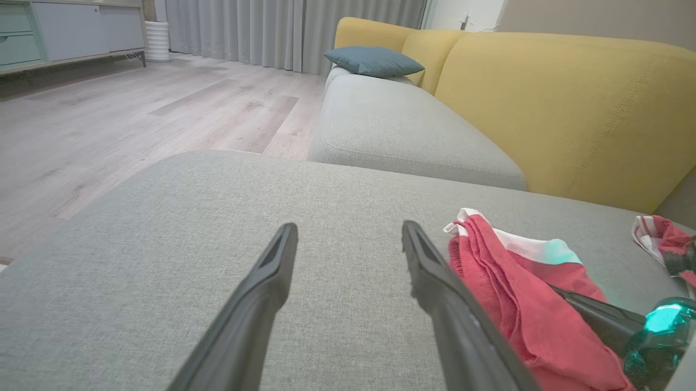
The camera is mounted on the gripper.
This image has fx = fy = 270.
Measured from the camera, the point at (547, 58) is 0.74 meters away.
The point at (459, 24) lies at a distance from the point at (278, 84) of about 1.68 meters.
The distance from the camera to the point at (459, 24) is 2.09 meters.
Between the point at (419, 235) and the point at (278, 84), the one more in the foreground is the point at (419, 235).
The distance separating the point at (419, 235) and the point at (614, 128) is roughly 0.72 meters.
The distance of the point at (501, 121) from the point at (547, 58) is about 0.21 meters.
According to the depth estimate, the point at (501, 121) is 0.88 meters from the camera.
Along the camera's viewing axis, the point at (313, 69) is 3.49 meters out.
